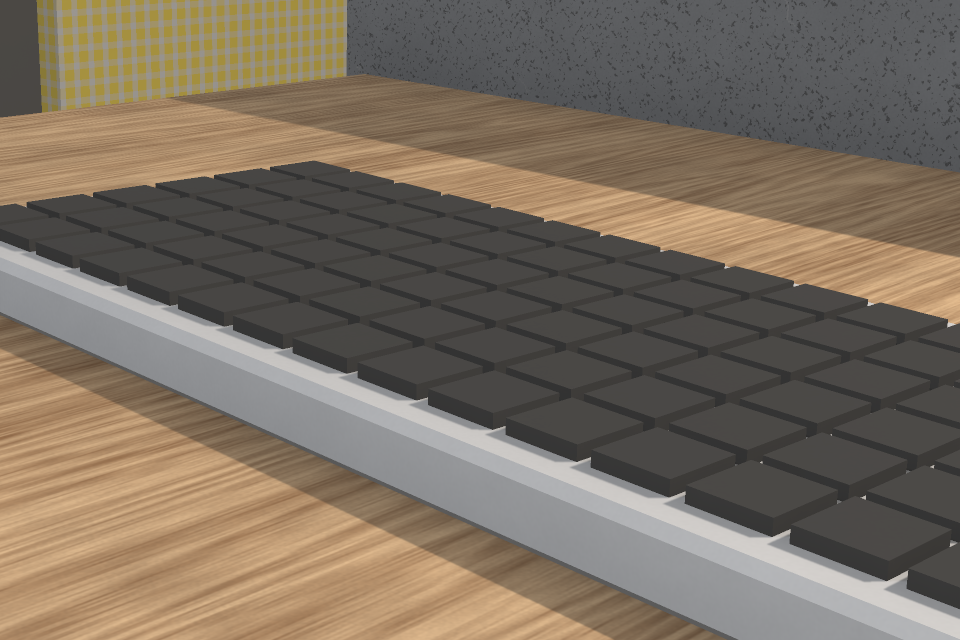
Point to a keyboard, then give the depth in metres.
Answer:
(539, 385), 0.292 metres

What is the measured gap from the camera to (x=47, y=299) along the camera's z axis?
35.6 cm

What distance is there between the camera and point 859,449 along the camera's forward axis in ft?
0.86

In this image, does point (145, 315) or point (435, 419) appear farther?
point (145, 315)

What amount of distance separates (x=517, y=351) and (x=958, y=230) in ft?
0.75

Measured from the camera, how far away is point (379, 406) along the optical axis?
0.28m

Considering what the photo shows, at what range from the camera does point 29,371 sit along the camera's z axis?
340 mm

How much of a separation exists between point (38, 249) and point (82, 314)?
0.118 ft

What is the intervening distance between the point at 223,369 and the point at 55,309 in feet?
0.20

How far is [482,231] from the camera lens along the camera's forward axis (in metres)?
0.40

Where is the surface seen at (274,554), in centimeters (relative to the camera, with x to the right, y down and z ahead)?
(-3.2, 3.7, 25.8)

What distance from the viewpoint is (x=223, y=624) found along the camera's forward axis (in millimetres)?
235

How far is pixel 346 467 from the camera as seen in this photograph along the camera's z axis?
0.29 metres

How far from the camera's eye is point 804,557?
229 mm

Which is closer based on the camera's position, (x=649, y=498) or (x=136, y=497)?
(x=649, y=498)

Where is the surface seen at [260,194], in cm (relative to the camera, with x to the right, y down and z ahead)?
(-5.7, -3.3, 43.0)

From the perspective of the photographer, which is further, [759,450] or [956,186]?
[956,186]

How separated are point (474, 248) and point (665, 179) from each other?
18.1 centimetres
